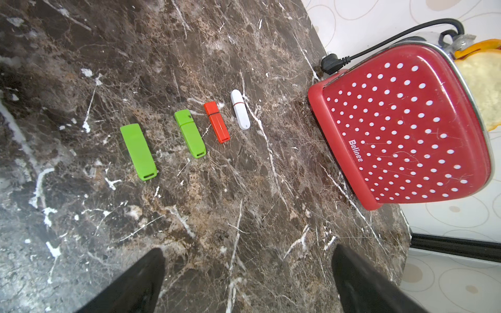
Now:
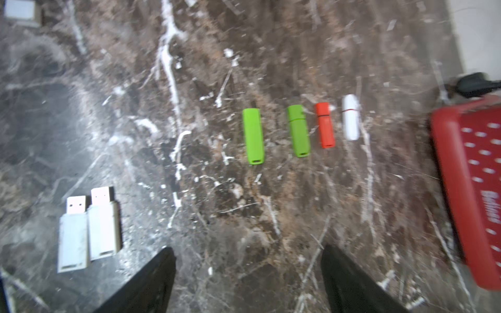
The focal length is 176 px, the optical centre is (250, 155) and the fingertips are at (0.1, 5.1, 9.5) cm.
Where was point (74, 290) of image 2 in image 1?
out of view
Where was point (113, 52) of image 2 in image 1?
out of view
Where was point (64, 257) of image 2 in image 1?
out of view
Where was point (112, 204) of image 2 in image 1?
out of view
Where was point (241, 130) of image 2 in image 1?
[124, 149]
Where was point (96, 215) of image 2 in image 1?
out of view
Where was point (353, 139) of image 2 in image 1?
[248, 128]
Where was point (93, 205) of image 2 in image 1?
out of view
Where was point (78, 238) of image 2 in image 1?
out of view
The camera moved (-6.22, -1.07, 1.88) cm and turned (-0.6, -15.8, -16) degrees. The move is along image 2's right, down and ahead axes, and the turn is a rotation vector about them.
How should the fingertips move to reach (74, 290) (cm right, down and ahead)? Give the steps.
Match in image 1: out of view, so can't triangulate
Estimated depth ≈ 14.4 cm
Right of the camera ≈ -14.5 cm
Down from the camera ≈ 10.4 cm
Offset = (right, down, depth) - fingertips = (-14.5, 10.4, 14.4) - (0.1, 5.1, 9.5) = (-14.6, 5.3, 4.9) cm
Between the fingers? no
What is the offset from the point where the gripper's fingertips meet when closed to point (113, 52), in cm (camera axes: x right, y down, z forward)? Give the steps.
Match in image 1: out of view, so can't triangulate
Estimated depth ≈ 16.6 cm
Right of the camera ≈ -13.0 cm
Down from the camera ≈ -9.2 cm
Offset = (right, down, depth) - fingertips = (-13.0, -9.2, 16.6) - (0.1, 5.1, 9.5) = (-13.1, -14.3, 7.1) cm
Between the fingers? no
